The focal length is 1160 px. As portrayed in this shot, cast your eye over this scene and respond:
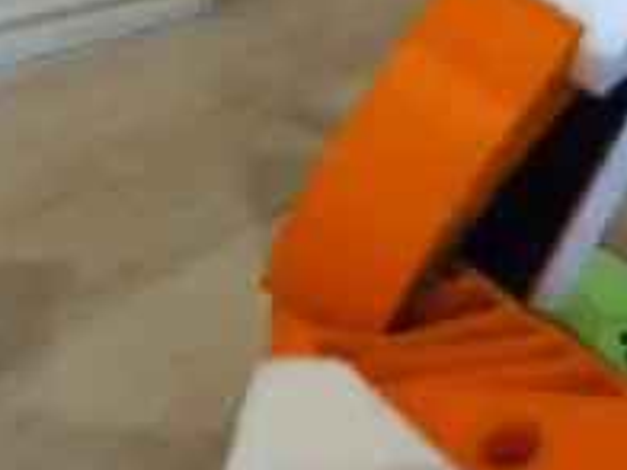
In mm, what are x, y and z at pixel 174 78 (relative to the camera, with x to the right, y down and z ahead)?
(-57, -67, 521)

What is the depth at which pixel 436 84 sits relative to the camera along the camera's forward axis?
5.93 inches

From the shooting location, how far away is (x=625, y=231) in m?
0.439

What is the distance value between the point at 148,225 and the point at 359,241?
11.80 inches

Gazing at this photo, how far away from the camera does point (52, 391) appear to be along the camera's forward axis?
15.04 inches

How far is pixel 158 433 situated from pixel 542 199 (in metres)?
0.204

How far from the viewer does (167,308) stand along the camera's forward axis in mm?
409

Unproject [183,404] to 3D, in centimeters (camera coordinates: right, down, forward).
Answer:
(-3.8, 5.2, 37.6)

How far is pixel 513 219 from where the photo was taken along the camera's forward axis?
19.2 cm

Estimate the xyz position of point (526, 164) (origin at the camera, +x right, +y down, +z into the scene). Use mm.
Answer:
(35, -12, 190)

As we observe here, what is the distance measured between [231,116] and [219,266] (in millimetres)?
93

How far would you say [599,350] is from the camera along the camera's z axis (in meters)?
0.364

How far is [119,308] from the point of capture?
0.410 m

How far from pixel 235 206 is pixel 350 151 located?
0.988 ft

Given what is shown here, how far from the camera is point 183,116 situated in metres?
0.498

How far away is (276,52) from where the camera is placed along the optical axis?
539mm
